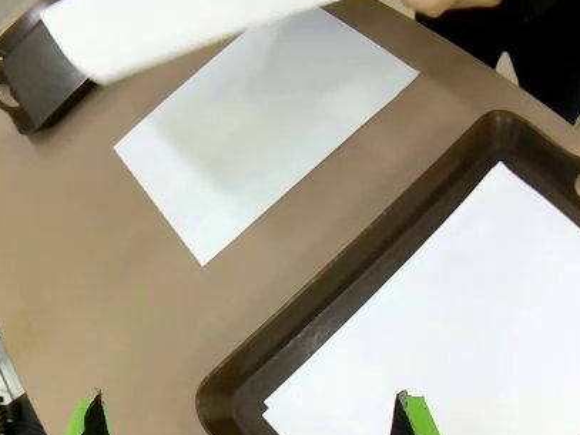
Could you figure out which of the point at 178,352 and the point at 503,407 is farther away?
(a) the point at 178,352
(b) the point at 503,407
a
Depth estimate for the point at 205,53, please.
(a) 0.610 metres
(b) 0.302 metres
a
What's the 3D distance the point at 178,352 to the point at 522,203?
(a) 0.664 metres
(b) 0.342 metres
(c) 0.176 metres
b
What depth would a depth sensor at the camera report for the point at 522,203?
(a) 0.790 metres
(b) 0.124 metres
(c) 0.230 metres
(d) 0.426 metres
d
